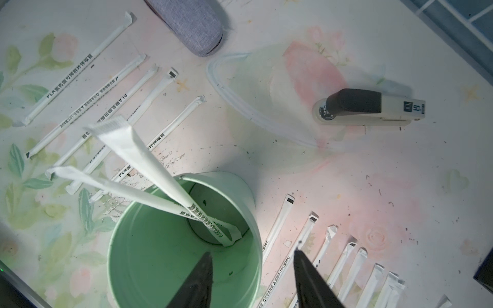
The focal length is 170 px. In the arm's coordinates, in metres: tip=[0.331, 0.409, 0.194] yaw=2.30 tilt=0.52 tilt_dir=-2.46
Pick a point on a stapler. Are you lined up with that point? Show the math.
Stapler: at (353, 106)
Going straight down, the gripper lands at: (247, 201)
Offset right in the image ≈ 0.134 m
Offset up in the image ≈ 0.122 m
Image right, in the arm's axes = (cos(yaw), sin(yaw)) = (cos(2.30), sin(2.30)) = (-0.666, 0.746)
Image up, in the arm's axes = (-sin(yaw), cos(yaw)) = (-0.746, -0.666)
Move = offset right × image right + offset up × image up = 0.134 × (-0.666, 0.746) + 0.122 × (-0.746, -0.666) = (-0.180, 0.019) m
Target = tip + move = (0.331, 0.409) + (-0.180, 0.019) = (0.151, 0.428) m
Length of the move = √((-0.180)² + 0.019²) = 0.181 m
Lined up (within 0.02 m)? 0.181 ≥ 0.02, so no
